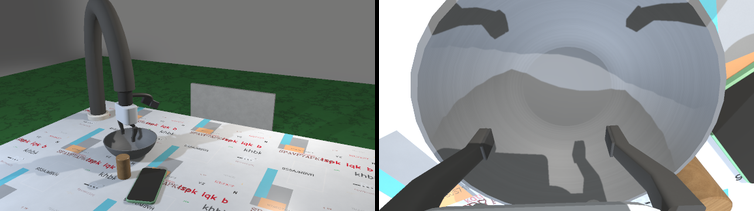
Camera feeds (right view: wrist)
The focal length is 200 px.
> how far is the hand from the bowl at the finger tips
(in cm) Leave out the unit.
5.2
